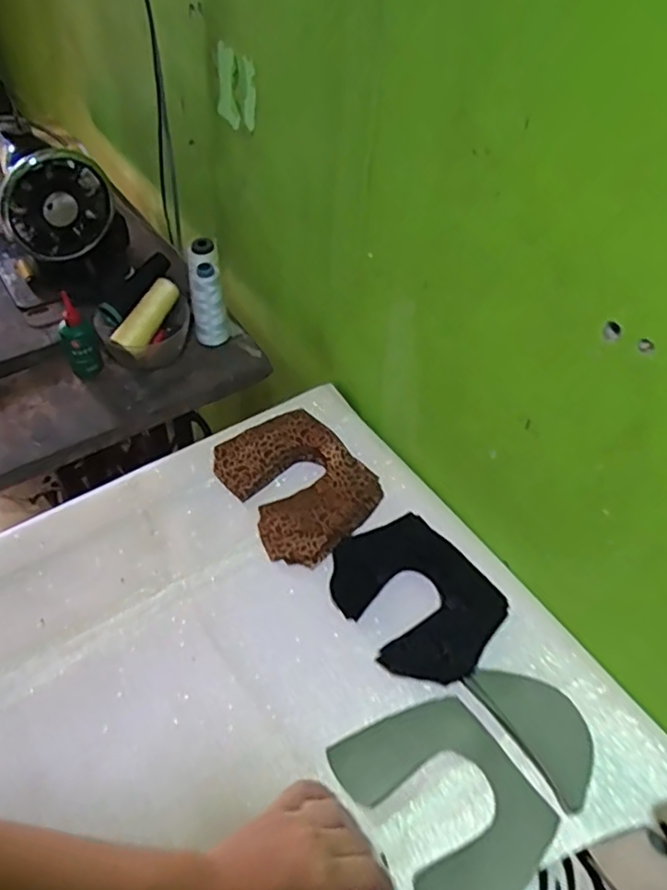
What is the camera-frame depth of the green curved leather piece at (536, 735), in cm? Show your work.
Edge pixels: (476, 669), (583, 807)
Physical span across the view ≈ 14.4 cm
Apparent span = √((583 − 476)² + (807 − 669)²) = 175 px
Focal length ≈ 640 px
Depth = focal length × physical span / apparent span = 640 × 14.4 / 175 = 52.7 cm
